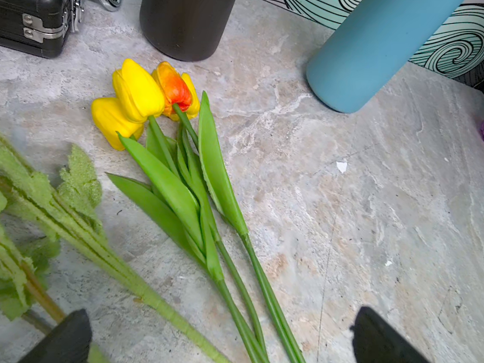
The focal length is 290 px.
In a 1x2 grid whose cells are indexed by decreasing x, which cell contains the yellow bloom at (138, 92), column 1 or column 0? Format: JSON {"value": "column 1"}
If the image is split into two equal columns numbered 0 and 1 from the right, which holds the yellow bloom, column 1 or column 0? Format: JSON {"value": "column 1"}
